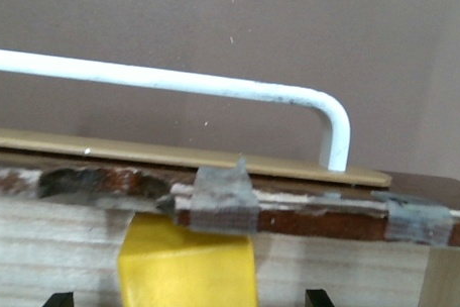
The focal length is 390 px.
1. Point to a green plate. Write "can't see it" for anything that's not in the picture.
can't see it
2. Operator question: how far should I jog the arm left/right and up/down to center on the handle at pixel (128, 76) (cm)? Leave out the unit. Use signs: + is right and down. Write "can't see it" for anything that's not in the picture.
(-2.1, -9.0)
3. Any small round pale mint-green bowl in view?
No.
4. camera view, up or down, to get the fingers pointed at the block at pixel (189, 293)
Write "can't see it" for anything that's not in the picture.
up
